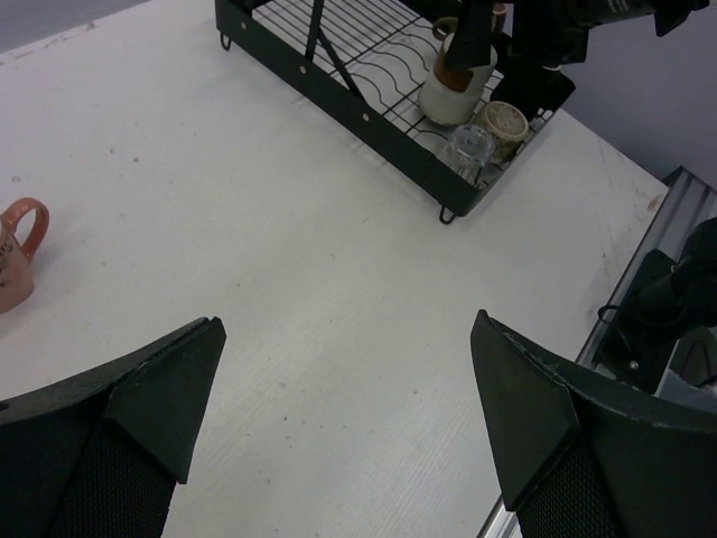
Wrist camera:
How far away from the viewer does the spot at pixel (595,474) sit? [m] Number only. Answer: 0.077
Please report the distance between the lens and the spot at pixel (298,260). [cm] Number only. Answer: 44.9
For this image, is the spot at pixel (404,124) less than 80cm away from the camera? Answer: Yes
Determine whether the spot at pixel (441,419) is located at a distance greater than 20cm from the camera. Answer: Yes
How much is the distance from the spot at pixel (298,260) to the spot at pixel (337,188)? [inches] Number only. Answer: 4.2
